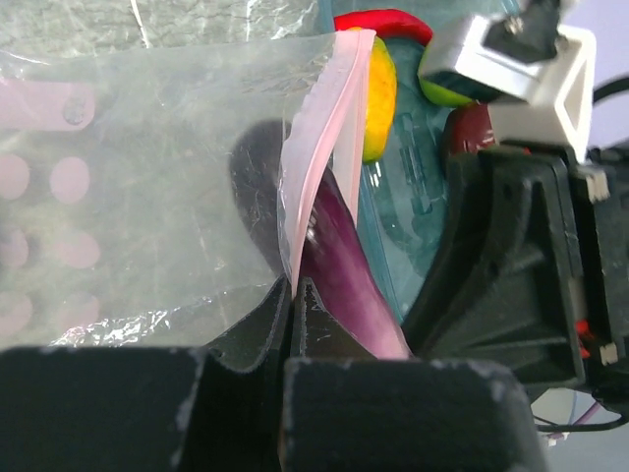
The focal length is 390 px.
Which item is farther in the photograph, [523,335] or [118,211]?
[118,211]

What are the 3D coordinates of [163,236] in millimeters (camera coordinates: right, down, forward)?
(-108, -2, 279)

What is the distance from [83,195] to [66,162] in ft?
0.077

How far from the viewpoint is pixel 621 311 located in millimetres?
154

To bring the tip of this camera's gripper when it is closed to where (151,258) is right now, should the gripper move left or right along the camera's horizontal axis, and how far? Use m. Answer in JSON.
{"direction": "left", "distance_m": 0.109}

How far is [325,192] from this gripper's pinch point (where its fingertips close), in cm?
4.8

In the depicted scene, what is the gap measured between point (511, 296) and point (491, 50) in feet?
0.331

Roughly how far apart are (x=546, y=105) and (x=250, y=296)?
233 millimetres

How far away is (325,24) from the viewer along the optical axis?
1.189 ft

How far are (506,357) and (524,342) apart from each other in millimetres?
11

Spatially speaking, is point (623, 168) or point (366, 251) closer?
point (623, 168)

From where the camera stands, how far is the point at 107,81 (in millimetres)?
268

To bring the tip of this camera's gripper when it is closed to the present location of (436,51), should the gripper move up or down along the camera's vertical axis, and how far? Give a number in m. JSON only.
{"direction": "up", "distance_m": 0.100}

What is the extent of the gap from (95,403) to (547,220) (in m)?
0.155

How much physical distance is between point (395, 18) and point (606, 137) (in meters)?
0.444

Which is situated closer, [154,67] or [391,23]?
[154,67]

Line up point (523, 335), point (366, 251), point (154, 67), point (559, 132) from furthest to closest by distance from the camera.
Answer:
point (366, 251), point (154, 67), point (523, 335), point (559, 132)

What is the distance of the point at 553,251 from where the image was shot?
146 mm

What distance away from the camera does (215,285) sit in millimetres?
294

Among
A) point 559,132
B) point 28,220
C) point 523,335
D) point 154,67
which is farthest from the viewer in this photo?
point 154,67

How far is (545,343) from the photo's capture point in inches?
6.59

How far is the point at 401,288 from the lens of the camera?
38.0 centimetres

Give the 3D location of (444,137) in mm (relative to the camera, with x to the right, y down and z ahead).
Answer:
(135, -104, 394)

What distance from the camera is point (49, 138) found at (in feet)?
0.818

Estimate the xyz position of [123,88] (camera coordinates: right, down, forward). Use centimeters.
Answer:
(-13.6, -10.7, 27.3)

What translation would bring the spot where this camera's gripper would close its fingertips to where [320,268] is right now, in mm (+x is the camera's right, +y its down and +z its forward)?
(9, -4, 24)

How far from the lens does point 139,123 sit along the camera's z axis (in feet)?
0.907
